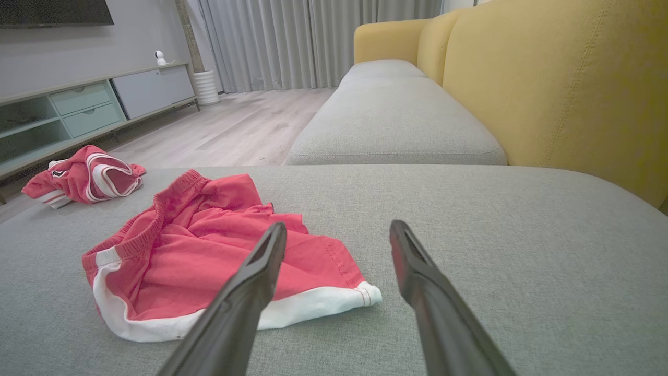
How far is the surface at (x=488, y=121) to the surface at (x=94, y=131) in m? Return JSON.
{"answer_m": 2.46}
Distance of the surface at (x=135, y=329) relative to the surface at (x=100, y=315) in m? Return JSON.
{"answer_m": 0.06}
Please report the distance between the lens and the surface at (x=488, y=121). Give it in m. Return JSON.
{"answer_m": 0.74}
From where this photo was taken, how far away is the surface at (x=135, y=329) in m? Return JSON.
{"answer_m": 0.21}
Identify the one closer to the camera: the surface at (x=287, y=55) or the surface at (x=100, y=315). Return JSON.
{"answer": "surface at (x=100, y=315)"}
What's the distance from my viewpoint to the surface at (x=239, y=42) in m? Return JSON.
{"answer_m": 3.45}
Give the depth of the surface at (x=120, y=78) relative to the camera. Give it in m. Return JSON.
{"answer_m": 1.93}
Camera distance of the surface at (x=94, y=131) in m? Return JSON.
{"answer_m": 1.80}
